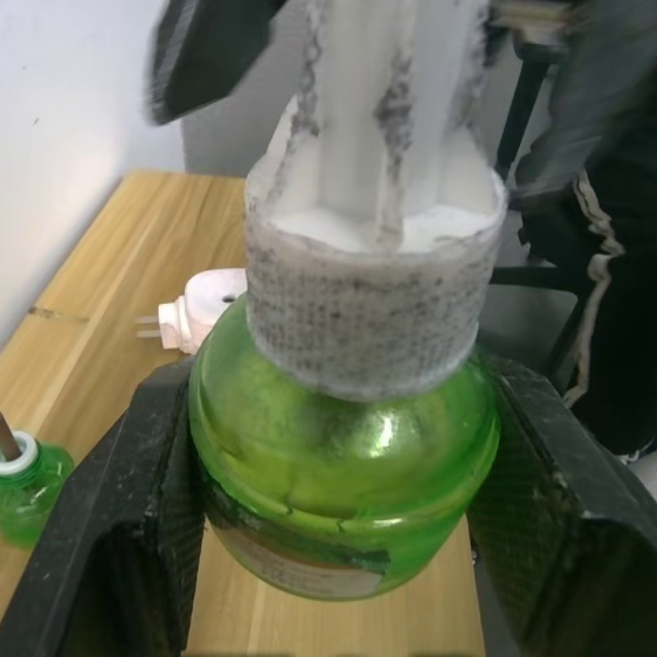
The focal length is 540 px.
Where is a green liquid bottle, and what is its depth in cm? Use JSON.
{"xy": [336, 496], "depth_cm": 6.1}
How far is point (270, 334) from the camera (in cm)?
5.9
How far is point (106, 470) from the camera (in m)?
0.063
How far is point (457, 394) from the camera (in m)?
0.065
